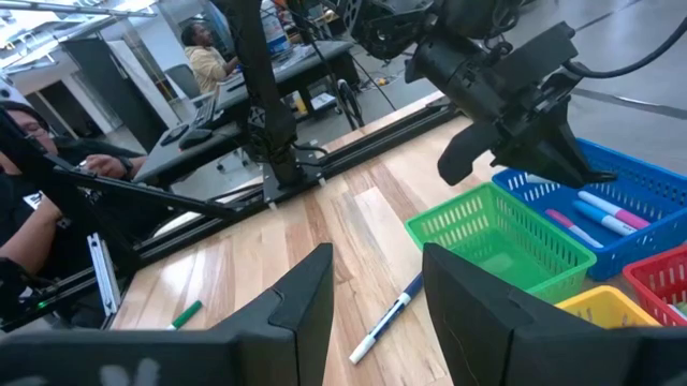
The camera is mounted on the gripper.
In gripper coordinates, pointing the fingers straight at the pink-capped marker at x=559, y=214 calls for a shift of 23.0 centimeters to the right and 10.2 centimeters down.
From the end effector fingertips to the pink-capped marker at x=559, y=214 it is 36.1 centimeters.
